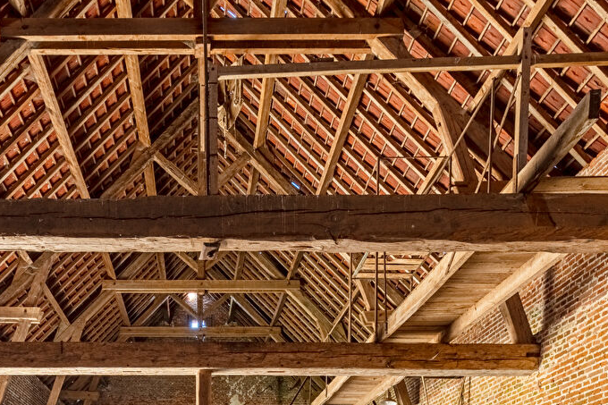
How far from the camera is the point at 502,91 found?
28.2ft

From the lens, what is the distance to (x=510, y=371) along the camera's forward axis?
9194 millimetres

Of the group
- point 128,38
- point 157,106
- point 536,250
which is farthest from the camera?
point 157,106

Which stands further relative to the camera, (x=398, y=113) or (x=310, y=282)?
(x=310, y=282)

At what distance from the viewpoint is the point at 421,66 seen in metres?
6.28

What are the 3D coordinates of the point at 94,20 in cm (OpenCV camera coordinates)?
(-214, -182, 864)

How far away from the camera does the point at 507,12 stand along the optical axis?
25.8 feet

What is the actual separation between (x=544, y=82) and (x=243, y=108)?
19.6 ft

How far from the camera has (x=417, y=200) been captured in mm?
5258

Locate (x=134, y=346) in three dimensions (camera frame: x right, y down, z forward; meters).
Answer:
(-1.86, 1.58, 9.00)

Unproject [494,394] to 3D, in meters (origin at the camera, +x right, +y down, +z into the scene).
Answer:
(2.41, 2.45, 10.66)

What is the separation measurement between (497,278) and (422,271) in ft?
12.2

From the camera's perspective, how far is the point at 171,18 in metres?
8.88

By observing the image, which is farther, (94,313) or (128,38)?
(94,313)

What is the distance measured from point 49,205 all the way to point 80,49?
411cm

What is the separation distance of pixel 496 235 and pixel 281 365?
443cm

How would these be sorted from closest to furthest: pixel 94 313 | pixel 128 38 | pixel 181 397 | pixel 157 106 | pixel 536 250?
1. pixel 536 250
2. pixel 128 38
3. pixel 157 106
4. pixel 94 313
5. pixel 181 397

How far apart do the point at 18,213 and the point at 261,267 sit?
470 inches

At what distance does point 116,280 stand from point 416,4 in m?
7.92

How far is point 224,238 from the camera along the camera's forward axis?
16.9ft

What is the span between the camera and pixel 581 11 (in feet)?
23.9

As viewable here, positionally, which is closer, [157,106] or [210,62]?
[210,62]

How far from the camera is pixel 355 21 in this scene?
8.79m
